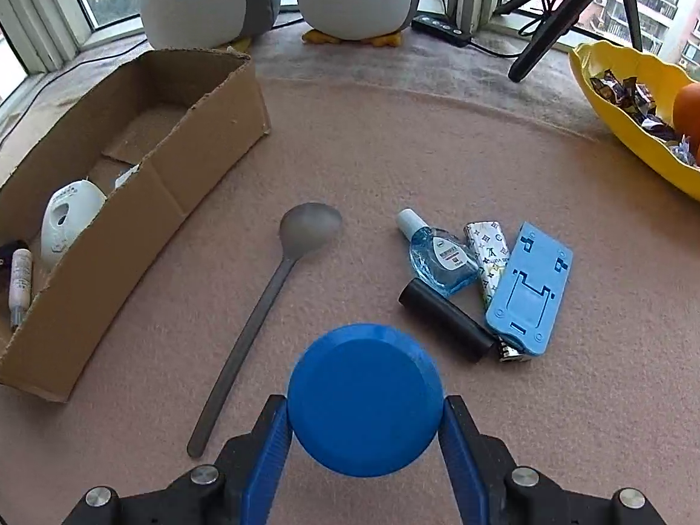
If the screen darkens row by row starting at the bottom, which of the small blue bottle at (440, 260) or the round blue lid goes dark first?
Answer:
the round blue lid
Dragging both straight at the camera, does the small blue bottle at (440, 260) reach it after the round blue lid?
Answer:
yes
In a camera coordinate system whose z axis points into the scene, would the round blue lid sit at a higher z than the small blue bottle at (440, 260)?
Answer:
no
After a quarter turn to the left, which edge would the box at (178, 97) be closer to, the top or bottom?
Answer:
bottom
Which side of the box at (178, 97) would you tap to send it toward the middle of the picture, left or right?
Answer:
left
